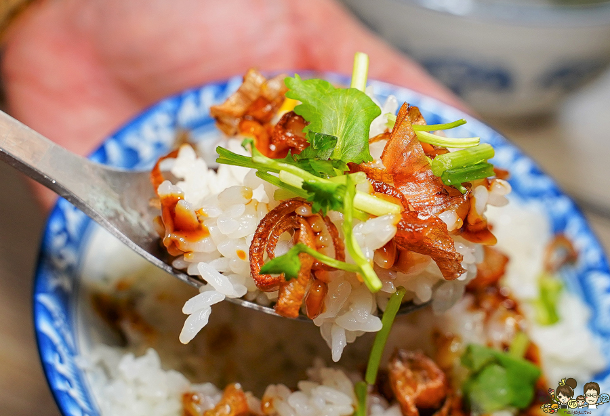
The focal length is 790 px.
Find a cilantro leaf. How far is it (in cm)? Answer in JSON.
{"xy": [335, 116], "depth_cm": 15.1}
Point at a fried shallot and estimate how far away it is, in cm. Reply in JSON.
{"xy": [413, 167], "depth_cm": 14.8}
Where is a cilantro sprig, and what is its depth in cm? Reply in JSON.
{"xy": [300, 177], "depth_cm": 13.9}
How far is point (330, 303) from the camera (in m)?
0.15
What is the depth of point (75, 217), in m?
0.18
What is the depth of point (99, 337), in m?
0.18
